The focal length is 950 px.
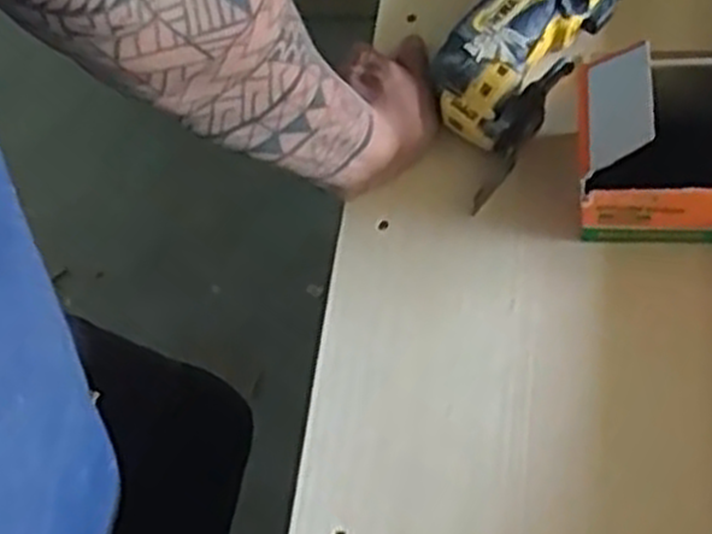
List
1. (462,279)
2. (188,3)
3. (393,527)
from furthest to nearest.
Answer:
(462,279) > (393,527) > (188,3)

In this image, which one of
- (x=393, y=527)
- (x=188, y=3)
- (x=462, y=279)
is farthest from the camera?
(x=462, y=279)

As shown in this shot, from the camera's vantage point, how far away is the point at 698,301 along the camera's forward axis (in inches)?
23.70

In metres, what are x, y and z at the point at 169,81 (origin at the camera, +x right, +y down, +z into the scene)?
(-0.087, -0.088, 0.461)

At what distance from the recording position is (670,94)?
581 mm

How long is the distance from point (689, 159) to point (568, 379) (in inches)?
6.29

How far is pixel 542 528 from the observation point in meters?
0.566

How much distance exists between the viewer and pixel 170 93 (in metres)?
0.472

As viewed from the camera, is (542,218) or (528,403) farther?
(542,218)

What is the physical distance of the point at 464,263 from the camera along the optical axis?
641 mm

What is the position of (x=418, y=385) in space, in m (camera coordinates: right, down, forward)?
(0.041, 0.076, 0.613)

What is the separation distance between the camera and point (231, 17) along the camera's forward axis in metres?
0.447

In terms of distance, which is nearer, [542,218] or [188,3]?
[188,3]

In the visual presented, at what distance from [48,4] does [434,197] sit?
0.329 meters

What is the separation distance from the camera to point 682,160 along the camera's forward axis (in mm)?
554

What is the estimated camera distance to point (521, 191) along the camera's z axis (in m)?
0.671

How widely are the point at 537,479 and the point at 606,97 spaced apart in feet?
0.791

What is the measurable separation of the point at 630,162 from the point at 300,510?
0.946ft

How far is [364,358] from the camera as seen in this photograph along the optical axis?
624 mm

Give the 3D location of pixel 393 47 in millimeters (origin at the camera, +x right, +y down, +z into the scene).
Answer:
(29, -165, 711)

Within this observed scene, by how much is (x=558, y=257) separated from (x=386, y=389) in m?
0.144

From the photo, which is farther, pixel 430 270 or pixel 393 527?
pixel 430 270

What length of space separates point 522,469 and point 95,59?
0.342 m
